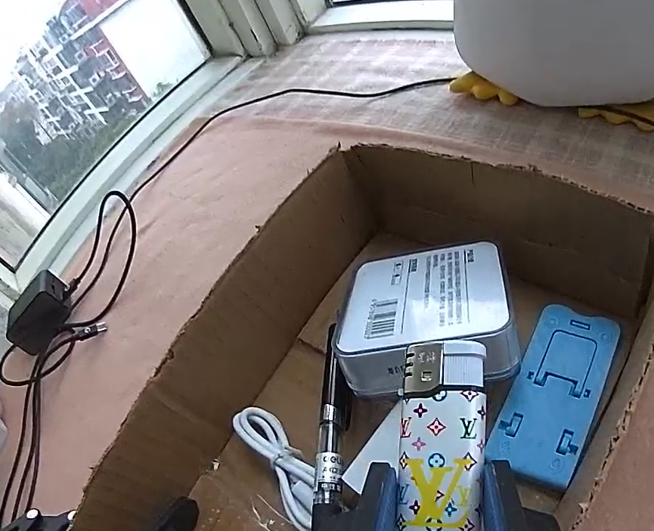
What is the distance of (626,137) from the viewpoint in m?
0.255

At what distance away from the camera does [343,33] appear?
1.683 feet

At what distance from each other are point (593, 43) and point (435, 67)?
0.560 feet

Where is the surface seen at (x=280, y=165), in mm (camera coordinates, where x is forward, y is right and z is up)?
(368, -39, 80)

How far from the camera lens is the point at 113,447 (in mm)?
184

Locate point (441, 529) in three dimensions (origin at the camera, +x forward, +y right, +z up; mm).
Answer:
(101, 27, -66)

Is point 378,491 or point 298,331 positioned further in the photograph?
point 298,331

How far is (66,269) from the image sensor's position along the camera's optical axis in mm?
442

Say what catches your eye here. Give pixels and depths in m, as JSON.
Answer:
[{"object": "blue plastic stand", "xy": [554, 397], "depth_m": 0.163}, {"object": "open corrugated cardboard box", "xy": [276, 254], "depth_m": 0.228}, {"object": "rounded tin", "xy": [427, 314], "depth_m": 0.175}]

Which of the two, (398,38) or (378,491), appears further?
(398,38)

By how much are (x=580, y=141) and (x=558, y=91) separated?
0.127 feet

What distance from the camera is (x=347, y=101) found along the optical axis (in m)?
0.397

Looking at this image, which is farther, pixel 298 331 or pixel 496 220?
pixel 298 331

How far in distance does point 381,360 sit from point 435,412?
50 millimetres

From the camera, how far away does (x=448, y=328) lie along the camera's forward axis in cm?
16.4

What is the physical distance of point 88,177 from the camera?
49.8 centimetres

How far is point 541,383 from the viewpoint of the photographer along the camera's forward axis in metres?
0.169
